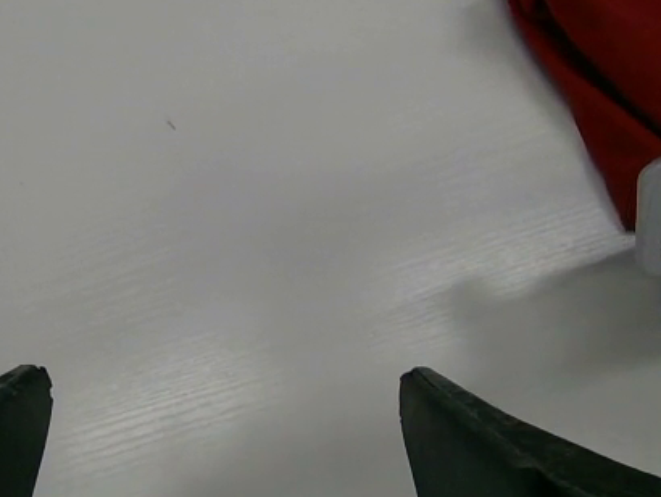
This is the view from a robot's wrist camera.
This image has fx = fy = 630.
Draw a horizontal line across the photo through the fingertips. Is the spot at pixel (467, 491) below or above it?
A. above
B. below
B. below

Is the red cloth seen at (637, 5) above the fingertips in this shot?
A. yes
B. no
A. yes

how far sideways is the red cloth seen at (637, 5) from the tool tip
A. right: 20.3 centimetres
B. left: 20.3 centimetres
A. right: 20.3 centimetres

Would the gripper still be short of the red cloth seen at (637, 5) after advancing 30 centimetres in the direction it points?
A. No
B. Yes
A. No

